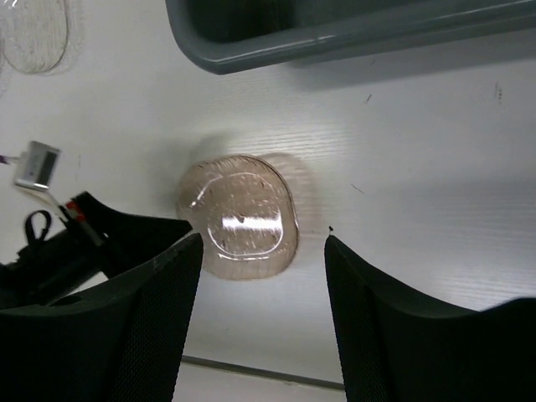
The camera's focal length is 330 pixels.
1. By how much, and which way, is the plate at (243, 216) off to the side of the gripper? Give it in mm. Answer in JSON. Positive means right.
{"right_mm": -31}
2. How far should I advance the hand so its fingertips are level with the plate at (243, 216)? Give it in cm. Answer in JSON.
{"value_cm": 14}
